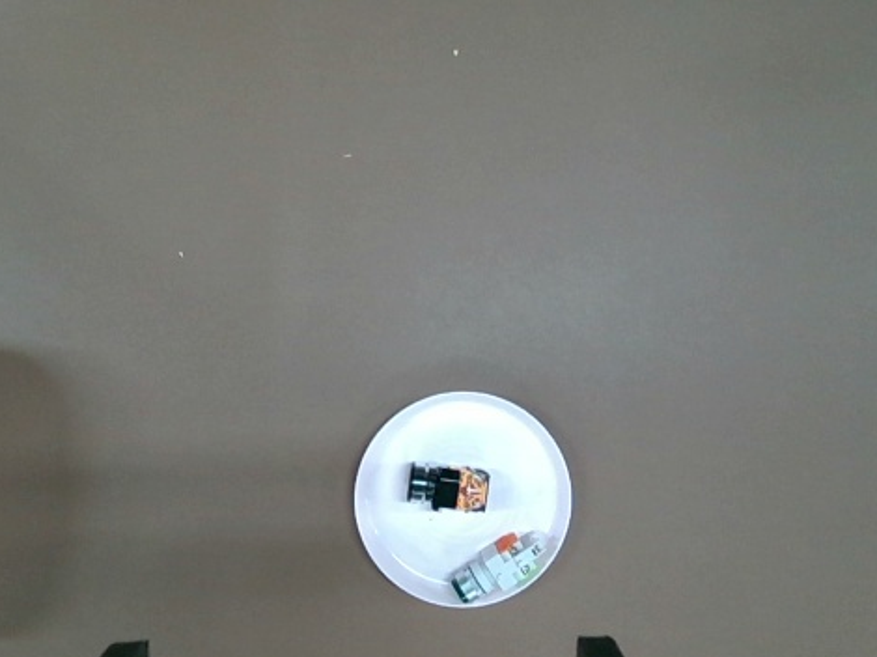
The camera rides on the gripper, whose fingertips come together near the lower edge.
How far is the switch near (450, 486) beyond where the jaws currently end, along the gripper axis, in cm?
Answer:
43.8 centimetres more.
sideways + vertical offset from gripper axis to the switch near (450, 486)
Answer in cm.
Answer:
Move 4.8 centimetres right and 7.3 centimetres down.
